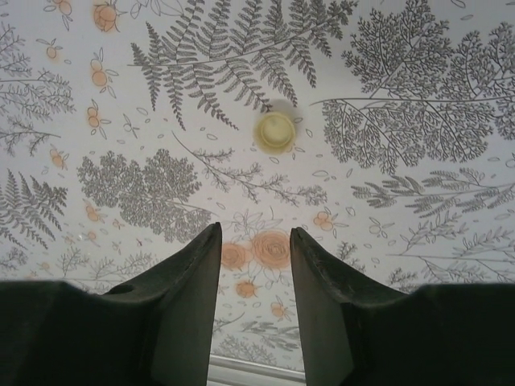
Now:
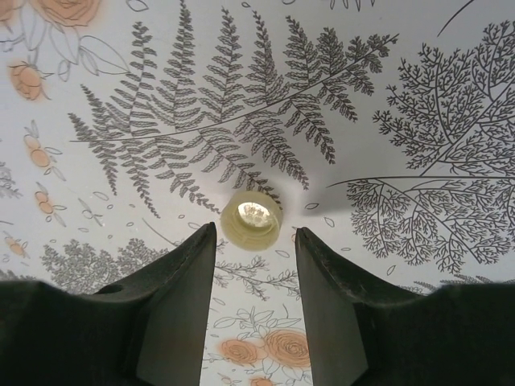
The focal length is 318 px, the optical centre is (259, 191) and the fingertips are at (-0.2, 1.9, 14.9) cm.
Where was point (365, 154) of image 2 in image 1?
[335, 81]
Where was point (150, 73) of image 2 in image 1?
[198, 16]
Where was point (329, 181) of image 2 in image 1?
[311, 100]
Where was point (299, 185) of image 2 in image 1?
[291, 103]
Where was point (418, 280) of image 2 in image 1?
[367, 181]
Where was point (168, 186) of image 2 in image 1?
[197, 103]
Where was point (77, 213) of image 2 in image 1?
[119, 126]
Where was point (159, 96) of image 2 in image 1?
[202, 33]
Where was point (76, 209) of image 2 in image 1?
[119, 123]
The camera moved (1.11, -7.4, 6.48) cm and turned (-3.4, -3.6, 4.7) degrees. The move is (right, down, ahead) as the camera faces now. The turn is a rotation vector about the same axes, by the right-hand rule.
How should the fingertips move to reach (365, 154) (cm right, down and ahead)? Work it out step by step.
In image 1: (335, 81)
Lens distortion: small
Without the rotation = (335, 81) rotated by (3.4, 3.6, -4.7) degrees = (348, 50)
Parallax in y = 50 - 154 = -104 px
Pixels from centre = 50 - 191 = -141 px
Depth = (focal length * move down - pixels from centre * move ahead) / parallax = (318 * (-7.4) - (-141) * 6.48) / (-104) = (-2353.2 - (-913.68)) / (-104) = -1439.52 / (-104) = 13.8 cm
Right of the camera = (x - centre x) * depth / focal length = (365 - 259) * 13.8 / 318 = 4.6 cm
Down from the camera = (y - centre y) * depth / focal length = (154 - 191) * 13.8 / 318 = -1.6 cm
Offset = (right, down, depth) - fingertips = (4.6, -1.6, 13.8) - (-0.2, 1.9, 14.9) = (4.8, -3.5, -1.1) cm
Between the fingers? no
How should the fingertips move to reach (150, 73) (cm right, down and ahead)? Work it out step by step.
In image 1: (198, 16)
Lens distortion: small
Without the rotation = (198, 16) rotated by (3.4, 3.6, -4.7) degrees = (202, -2)
Parallax in y = -2 - 73 = -75 px
Pixels from centre = -2 - 191 = -193 px
Depth = (focal length * move down - pixels from centre * move ahead) / parallax = (318 * (-7.4) - (-193) * 6.48) / (-75) = (-2353.2 - (-1250.64)) / (-75) = -1102.56 / (-75) = 14.7 cm
Right of the camera = (x - centre x) * depth / focal length = (150 - 259) * 14.7 / 318 = -5.0 cm
Down from the camera = (y - centre y) * depth / focal length = (73 - 191) * 14.7 / 318 = -5.5 cm
Offset = (right, down, depth) - fingertips = (-5.0, -5.5, 14.7) - (-0.2, 1.9, 14.9) = (-4.8, -7.4, -0.2) cm
Between the fingers? no
